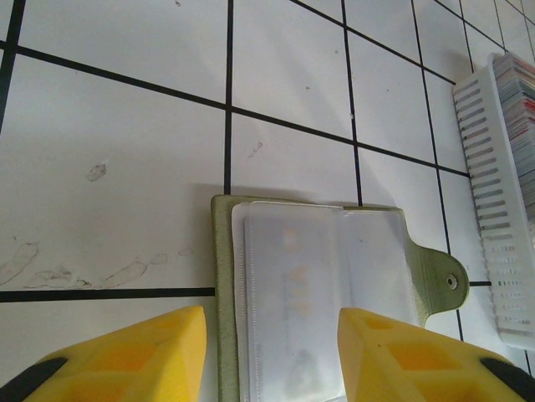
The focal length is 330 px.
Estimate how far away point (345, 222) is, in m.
0.197
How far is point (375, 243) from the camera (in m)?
0.209
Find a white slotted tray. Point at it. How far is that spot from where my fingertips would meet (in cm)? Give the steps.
Where the fingertips would meet: at (270, 323), depth ≈ 9.4 cm
White slotted tray: at (493, 218), depth ≈ 28.4 cm
Forward = object depth − fingertip depth = 28.4 − 9.4 = 19.0 cm
Right of the fingertips ≈ 19.6 cm
Down from the fingertips ≈ -2.1 cm
Distance = √(forward² + right² + down²) = √(19.0² + 19.6² + (-2.1)²) = 27.4 cm
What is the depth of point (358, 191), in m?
0.228
